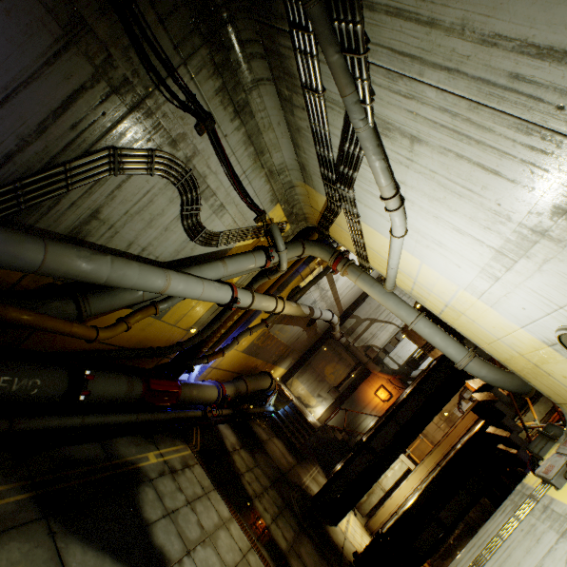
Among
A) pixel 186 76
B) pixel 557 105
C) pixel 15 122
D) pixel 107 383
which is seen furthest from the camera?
pixel 107 383

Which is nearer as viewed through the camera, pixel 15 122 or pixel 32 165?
pixel 15 122

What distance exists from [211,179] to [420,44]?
4364 millimetres

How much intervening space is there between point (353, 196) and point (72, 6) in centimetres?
492

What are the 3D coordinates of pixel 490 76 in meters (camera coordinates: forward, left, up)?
(2.77, -1.86, 1.86)

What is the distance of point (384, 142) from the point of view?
4459mm

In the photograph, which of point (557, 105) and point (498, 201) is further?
point (498, 201)

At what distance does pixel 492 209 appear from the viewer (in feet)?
12.9

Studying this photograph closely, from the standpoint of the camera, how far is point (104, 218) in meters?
5.27

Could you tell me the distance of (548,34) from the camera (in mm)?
2269

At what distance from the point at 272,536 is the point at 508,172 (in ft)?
31.3

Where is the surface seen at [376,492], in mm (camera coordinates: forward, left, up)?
(15283, -4647, -10506)

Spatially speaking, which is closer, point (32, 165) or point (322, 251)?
point (32, 165)

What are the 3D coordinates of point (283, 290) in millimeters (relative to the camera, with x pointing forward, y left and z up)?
(12100, 32, -290)

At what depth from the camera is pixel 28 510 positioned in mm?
4099

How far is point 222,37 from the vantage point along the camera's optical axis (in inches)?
188

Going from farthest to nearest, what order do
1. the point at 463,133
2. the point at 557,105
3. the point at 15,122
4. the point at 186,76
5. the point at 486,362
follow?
the point at 486,362, the point at 186,76, the point at 15,122, the point at 463,133, the point at 557,105

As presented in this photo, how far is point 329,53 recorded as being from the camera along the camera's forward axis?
3.60m

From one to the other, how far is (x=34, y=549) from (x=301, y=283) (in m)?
10.4

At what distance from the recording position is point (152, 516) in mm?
5586

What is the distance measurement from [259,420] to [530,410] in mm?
10843

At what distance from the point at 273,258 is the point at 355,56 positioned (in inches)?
206

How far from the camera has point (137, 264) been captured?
16.7 ft
